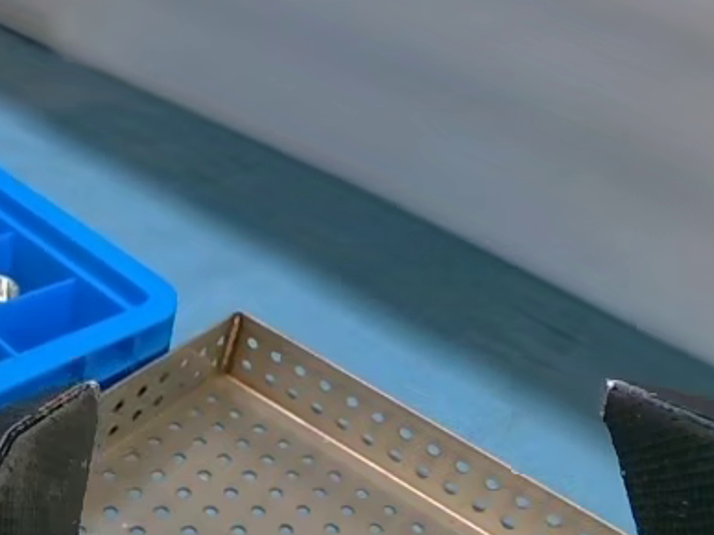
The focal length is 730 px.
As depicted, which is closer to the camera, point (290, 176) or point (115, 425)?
point (115, 425)

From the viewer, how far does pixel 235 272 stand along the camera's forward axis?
1.499 feet

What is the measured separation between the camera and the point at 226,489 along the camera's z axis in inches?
12.18

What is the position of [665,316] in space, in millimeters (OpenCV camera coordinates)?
(218, 36, 545)

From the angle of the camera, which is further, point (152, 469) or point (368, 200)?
point (368, 200)

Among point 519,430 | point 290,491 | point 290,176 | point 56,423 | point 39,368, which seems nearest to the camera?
point 56,423

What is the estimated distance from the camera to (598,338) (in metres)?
0.525

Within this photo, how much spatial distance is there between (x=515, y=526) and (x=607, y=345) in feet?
0.733

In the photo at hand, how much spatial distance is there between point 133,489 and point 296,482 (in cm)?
7.4

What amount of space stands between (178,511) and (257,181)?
1.143 feet

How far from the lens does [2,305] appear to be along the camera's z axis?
311 mm

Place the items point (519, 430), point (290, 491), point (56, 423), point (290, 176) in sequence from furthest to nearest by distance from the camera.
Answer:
point (290, 176) > point (519, 430) > point (290, 491) > point (56, 423)

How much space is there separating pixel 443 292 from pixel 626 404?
0.420 meters

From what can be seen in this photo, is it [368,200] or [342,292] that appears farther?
[368,200]

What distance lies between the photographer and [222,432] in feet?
1.111

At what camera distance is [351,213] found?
1.945 feet

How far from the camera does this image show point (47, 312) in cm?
33.2

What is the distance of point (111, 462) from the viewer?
0.989ft

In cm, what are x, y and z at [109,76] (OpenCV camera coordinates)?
(-24.6, -19.0, 71.2)

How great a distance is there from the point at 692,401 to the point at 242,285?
0.374 meters

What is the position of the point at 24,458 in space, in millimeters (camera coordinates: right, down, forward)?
(-34, 20, 70)

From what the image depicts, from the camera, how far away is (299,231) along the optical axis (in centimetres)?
53.6

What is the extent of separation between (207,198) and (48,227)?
19.7cm
